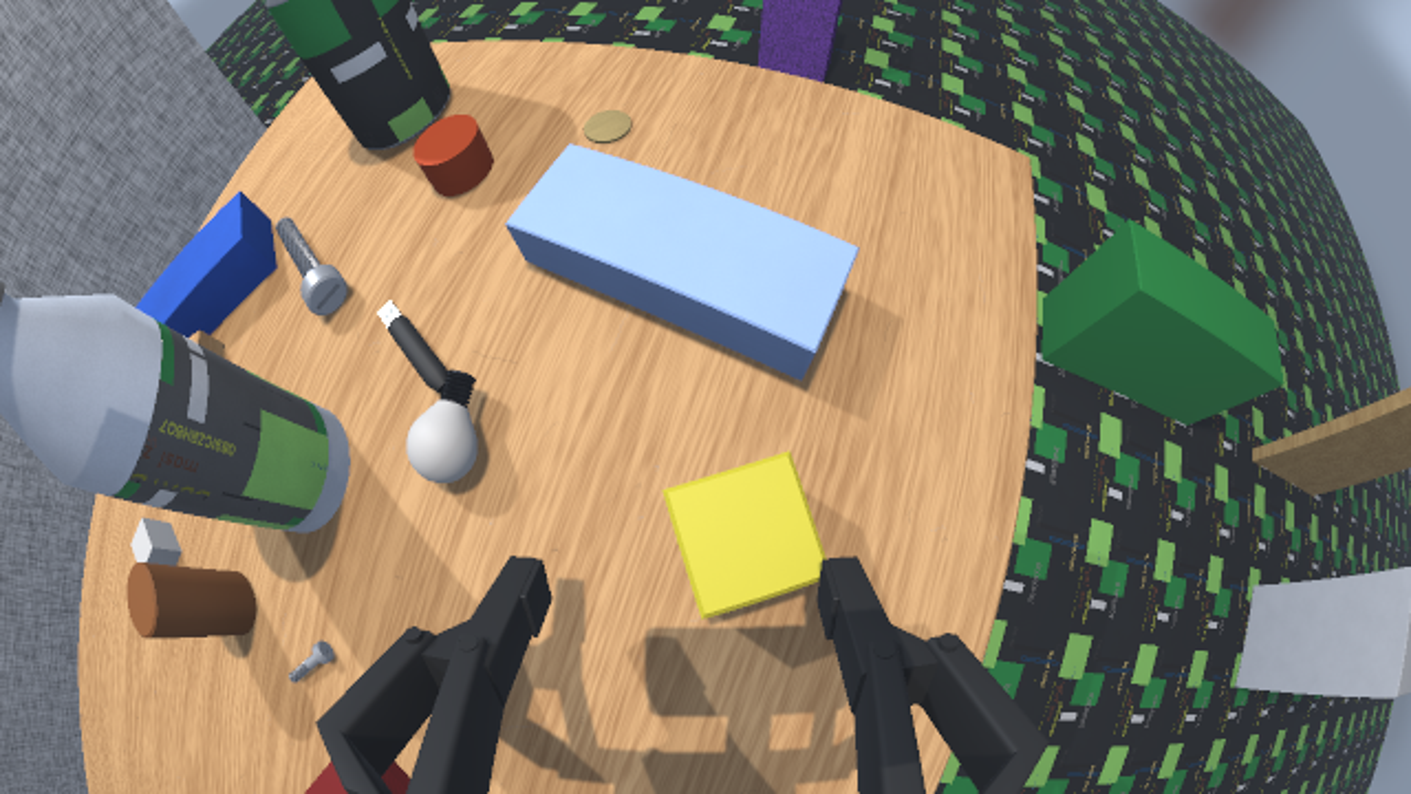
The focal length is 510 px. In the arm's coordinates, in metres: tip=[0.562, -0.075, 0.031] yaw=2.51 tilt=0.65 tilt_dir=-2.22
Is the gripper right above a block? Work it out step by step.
Block: pixel (746, 534)
Spot straight below the gripper: (687, 576)
Gap right in the picture ≈ 0.018 m
Gap up in the picture ≈ 0.013 m
Picture right, in the arm's axes = (cos(yaw), sin(yaw)) = (cos(2.51), sin(2.51)) = (-0.807, 0.590)
Picture up, in the arm's axes = (-sin(yaw), cos(yaw)) = (-0.590, -0.807)
Move = gap right · picture right + gap up · picture up = 0.018 · (-0.807, 0.590) + 0.013 · (-0.590, -0.807) = (-0.022, 0.000) m
Goal = tip + move = (0.562, -0.075) + (-0.022, 0.000) = (0.540, -0.075) m
Distance to move = √((-0.022)² + 0.000²) = 0.022 m
Lined up (within 0.02 m)? 0.022 ≥ 0.02, so no
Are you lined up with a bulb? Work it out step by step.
Bulb: pixel (446, 433)
Spot straight below the gripper: (687, 576)
Gap right in the picture ≈ -0.081 m
Gap up in the picture ≈ 0.045 m
Picture right, in the arm's axes = (cos(yaw), sin(yaw)) = (cos(2.51), sin(2.51)) = (-0.807, 0.590)
Picture up, in the arm's axes = (-sin(yaw), cos(yaw)) = (-0.590, -0.807)
Move = gap right · picture right + gap up · picture up = -0.081 · (-0.807, 0.590) + 0.045 · (-0.590, -0.807) = (0.039, -0.084) m
Goal = tip + move = (0.562, -0.075) + (0.039, -0.084) = (0.601, -0.159) m
Distance to move = √(0.039² + (-0.084)²) = 0.093 m
Lined up (within 0.02 m)? 0.093 ≥ 0.02, so no
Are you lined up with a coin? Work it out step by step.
Coin: pixel (607, 126)
Spot straight below the gripper: (687, 576)
Gap right in the picture ≈ -0.040 m
Gap up in the picture ≈ 0.206 m
Picture right, in the arm's axes = (cos(yaw), sin(yaw)) = (cos(2.51), sin(2.51)) = (-0.807, 0.590)
Picture up, in the arm's axes = (-sin(yaw), cos(yaw)) = (-0.590, -0.807)
Move = gap right · picture right + gap up · picture up = -0.040 · (-0.807, 0.590) + 0.206 · (-0.590, -0.807) = (-0.089, -0.190) m
Goal = tip + move = (0.562, -0.075) + (-0.089, -0.190) = (0.473, -0.265) m
Distance to move = √((-0.089)² + (-0.190)²) = 0.210 m
Lined up (within 0.02 m)? 0.210 ≥ 0.02, so no
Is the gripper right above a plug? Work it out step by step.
Plug: pixel (415, 347)
Spot straight below the gripper: (687, 576)
Gap right in the picture ≈ -0.109 m
Gap up in the picture ≈ 0.084 m
Picture right, in the arm's axes = (cos(yaw), sin(yaw)) = (cos(2.51), sin(2.51)) = (-0.807, 0.590)
Picture up, in the arm's axes = (-sin(yaw), cos(yaw)) = (-0.590, -0.807)
Move = gap right · picture right + gap up · picture up = -0.109 · (-0.807, 0.590) + 0.084 · (-0.590, -0.807) = (0.038, -0.132) m
Goal = tip + move = (0.562, -0.075) + (0.038, -0.132) = (0.600, -0.207) m
Distance to move = √(0.038² + (-0.132)²) = 0.137 m
Lined up (within 0.02 m)? 0.137 ≥ 0.02, so no
